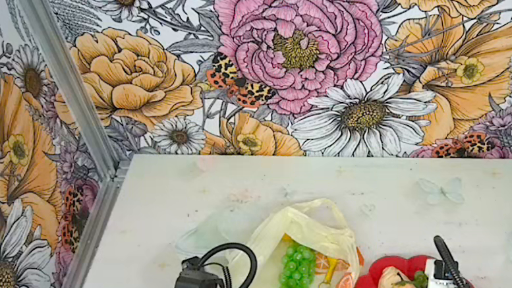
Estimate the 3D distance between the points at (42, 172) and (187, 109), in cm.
33.1
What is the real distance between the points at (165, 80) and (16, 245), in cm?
44.9
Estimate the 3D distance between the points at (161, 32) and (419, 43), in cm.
52.5
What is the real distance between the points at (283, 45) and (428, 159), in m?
0.477
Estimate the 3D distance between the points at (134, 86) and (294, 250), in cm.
51.8
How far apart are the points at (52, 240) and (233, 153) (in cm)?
45.2
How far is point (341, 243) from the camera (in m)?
0.982
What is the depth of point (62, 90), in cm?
106.2
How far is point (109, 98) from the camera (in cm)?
113.1
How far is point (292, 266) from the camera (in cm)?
98.1
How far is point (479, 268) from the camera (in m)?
1.057
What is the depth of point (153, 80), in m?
1.105
